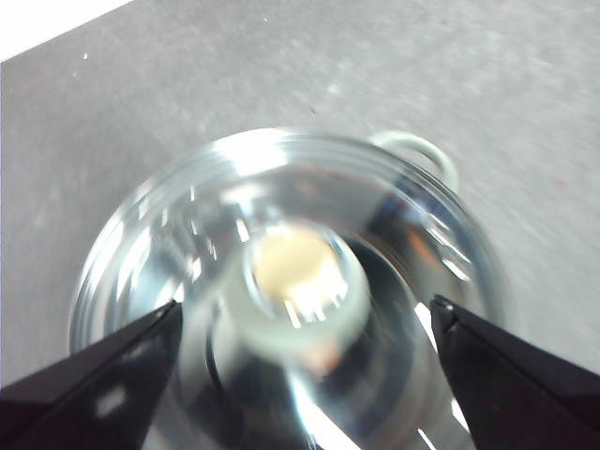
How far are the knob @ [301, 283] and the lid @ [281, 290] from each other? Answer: 0.009 meters
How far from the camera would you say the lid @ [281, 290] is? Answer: 0.182 meters
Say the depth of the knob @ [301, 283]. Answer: 0.183 meters
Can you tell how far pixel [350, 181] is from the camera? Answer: 0.291 meters
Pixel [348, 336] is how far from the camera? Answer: 0.202 meters
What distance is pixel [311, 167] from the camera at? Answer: 0.288 meters
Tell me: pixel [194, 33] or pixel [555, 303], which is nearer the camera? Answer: pixel [555, 303]
